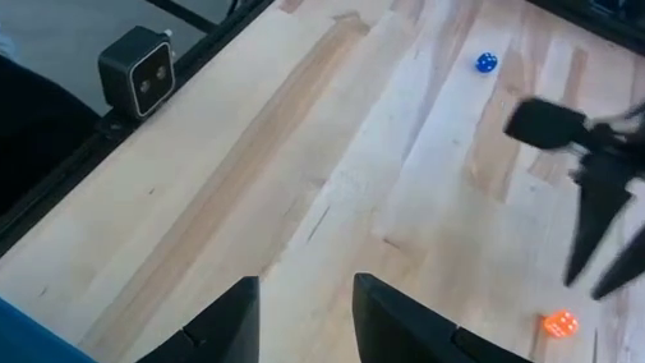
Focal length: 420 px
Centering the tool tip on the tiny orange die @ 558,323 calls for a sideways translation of 0.19 m to the right.
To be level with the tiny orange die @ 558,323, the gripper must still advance 0.15 m.
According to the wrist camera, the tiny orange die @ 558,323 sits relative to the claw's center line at 0.11 m down.
